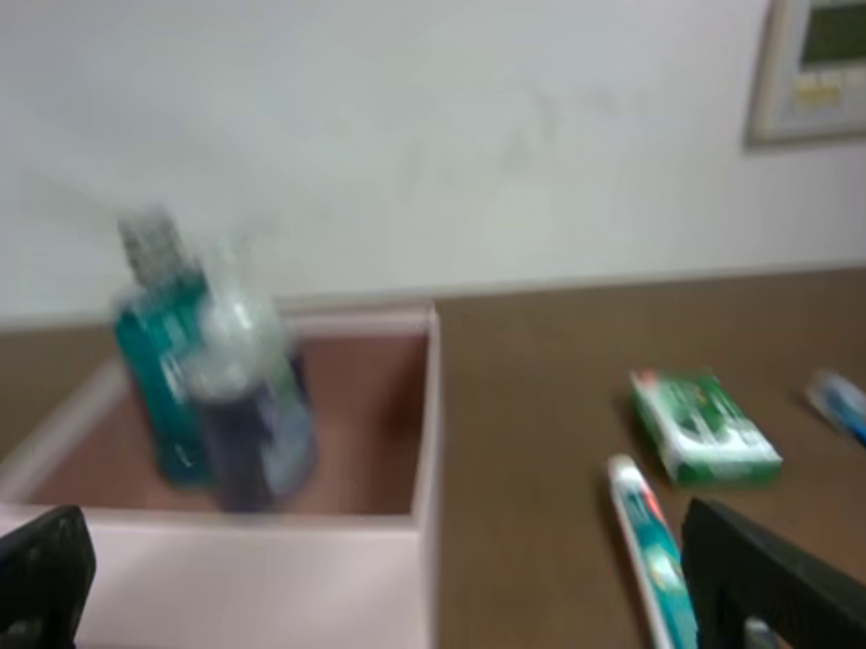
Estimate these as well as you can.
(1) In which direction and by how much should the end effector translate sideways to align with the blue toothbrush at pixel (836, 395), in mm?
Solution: Right by 305 mm.
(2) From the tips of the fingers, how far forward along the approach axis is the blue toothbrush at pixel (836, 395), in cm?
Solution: 25.9 cm.
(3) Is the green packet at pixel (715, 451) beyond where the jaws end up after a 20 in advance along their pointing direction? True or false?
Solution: False.
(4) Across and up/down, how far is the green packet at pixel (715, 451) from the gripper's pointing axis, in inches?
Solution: Right by 7.7 in, down by 5.3 in.
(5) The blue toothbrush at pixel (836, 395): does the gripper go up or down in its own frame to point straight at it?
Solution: Down.
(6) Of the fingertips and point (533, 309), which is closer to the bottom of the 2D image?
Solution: The fingertips.
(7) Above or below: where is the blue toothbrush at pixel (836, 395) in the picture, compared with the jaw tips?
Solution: Above.
